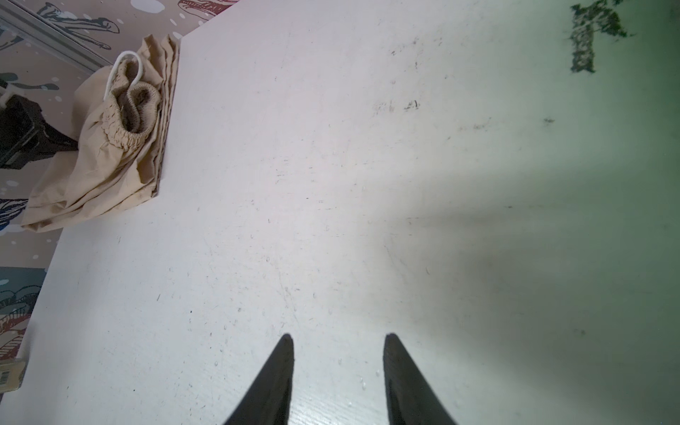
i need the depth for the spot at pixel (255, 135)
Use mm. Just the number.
267

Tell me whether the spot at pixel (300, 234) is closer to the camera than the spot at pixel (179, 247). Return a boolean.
true

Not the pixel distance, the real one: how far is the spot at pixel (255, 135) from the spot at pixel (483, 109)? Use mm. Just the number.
219

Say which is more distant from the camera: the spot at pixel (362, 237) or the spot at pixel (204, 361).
spot at pixel (204, 361)

